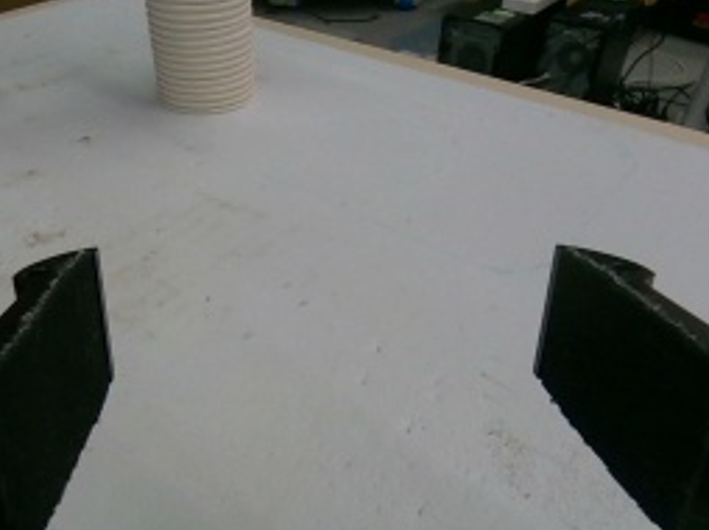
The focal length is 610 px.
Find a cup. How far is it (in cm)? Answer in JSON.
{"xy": [199, 12], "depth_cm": 38.8}
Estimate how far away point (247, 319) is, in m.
0.27
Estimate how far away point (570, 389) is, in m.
0.10
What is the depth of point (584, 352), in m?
0.10
